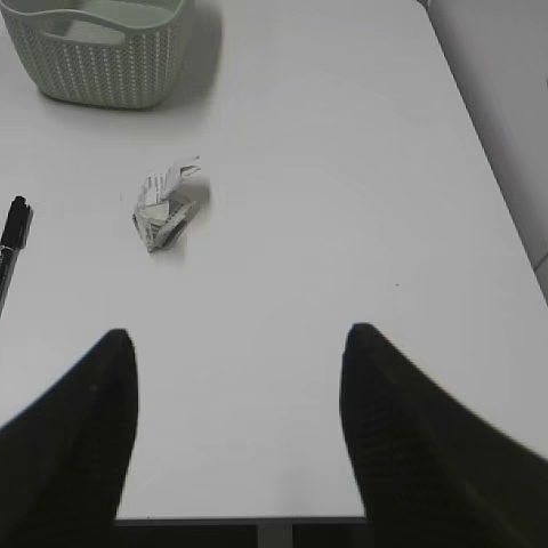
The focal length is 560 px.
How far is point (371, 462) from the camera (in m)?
0.10
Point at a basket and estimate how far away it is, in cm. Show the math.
Position in the image: (90, 51)
Edges: (17, 54), (184, 54)
Span in the image = 184 - 17 = 167 px
Real span ≈ 13.5 cm
Distance = focal length × real span / span in the image = 560 × 13.5 / 167 = 45.3 cm
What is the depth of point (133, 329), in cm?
37.3
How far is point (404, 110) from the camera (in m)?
0.54
